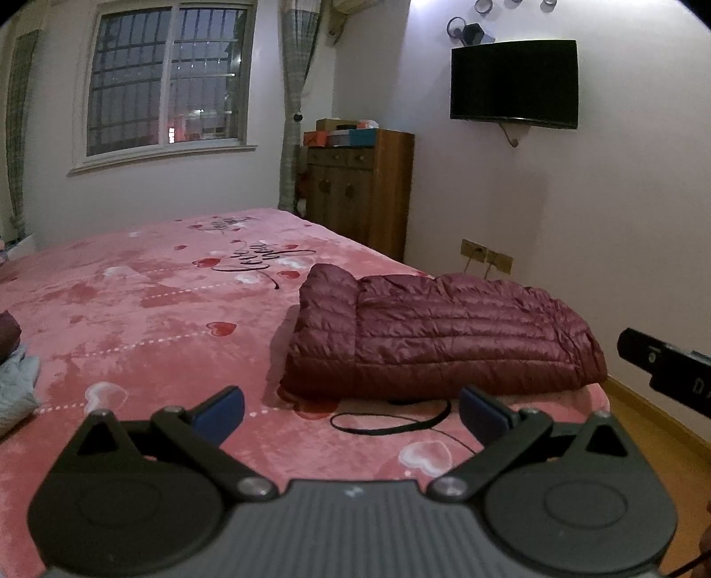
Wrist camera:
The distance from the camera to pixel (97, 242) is 109.9 centimeters.
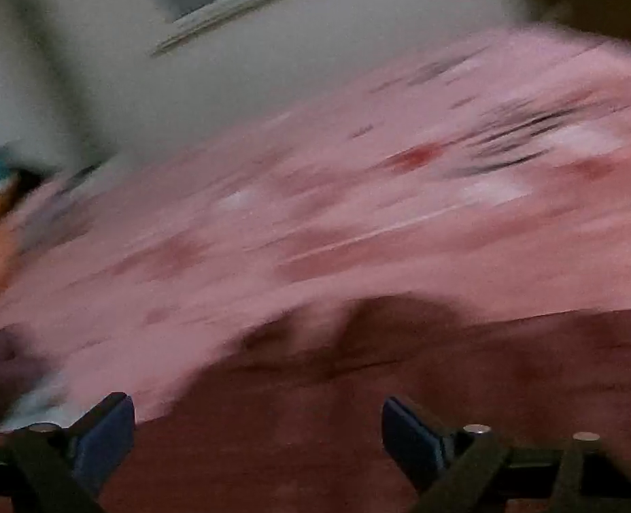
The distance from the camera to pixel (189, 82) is 243.7 centimeters.
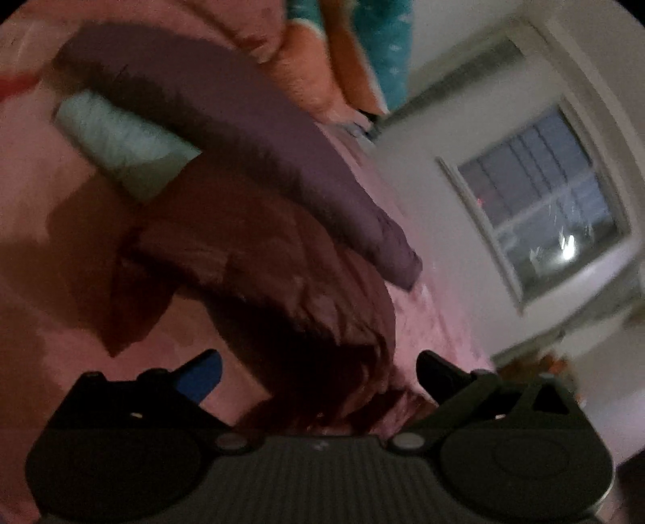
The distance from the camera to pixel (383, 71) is 64.1 centimeters.
